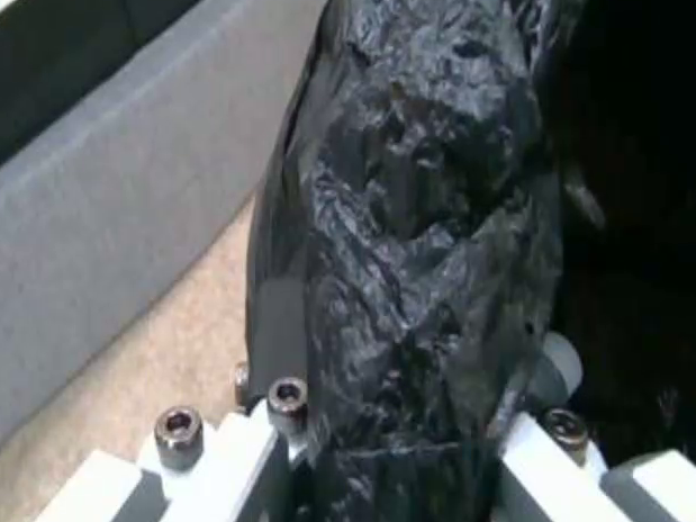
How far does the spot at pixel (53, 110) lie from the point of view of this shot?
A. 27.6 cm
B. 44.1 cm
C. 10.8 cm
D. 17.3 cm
B. 44.1 cm
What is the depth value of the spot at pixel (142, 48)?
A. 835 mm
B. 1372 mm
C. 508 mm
C. 508 mm
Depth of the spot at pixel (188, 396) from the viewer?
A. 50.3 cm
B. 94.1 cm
A. 50.3 cm
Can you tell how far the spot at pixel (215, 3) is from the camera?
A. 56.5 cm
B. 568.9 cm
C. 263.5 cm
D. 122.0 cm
A. 56.5 cm
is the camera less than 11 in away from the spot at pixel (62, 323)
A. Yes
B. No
B. No
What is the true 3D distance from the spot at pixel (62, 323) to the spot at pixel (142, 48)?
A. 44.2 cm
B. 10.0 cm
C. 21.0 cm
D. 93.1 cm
C. 21.0 cm
